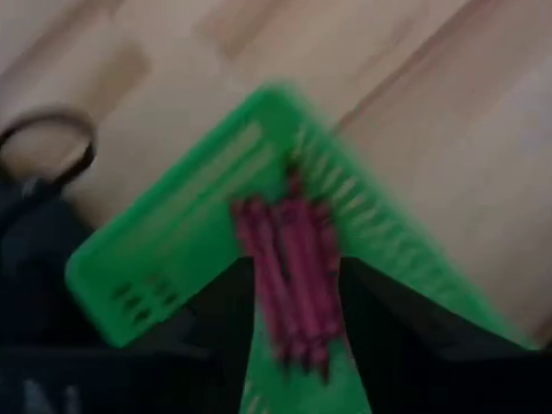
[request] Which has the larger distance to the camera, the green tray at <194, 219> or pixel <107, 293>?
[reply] the green tray at <194, 219>
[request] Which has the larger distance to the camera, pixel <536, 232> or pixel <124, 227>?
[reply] pixel <536, 232>
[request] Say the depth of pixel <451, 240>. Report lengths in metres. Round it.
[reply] 0.18 m
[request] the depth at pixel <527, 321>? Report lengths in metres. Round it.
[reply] 0.18 m
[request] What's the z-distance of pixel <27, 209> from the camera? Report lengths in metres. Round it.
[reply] 0.18 m
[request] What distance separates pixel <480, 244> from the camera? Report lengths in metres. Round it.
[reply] 0.18 m
